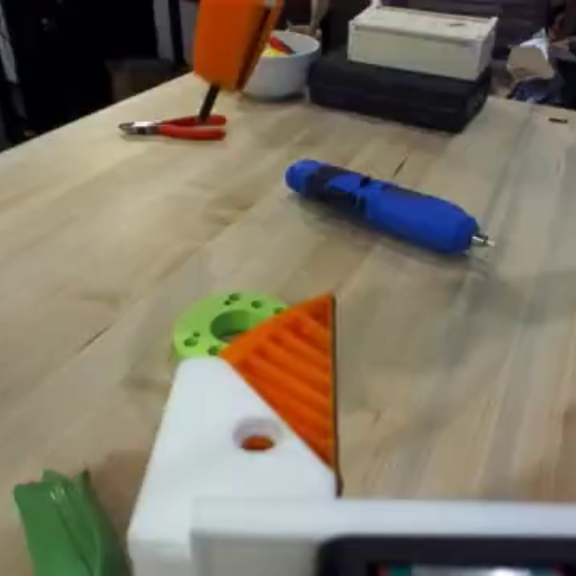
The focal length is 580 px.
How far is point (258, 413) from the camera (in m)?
0.140
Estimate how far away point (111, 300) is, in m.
0.462
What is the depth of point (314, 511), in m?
0.103
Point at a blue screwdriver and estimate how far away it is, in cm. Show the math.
Position in the image: (383, 205)
Endpoints: (284, 174), (486, 241)
Span in the image = sqrt((486 - 284)^2 + (241 - 174)^2) = 213 px
Physical span ≈ 21.5 cm
Distance from the camera = focal length * physical span / span in the image = 580 * 21.5 / 213 = 58.5 cm
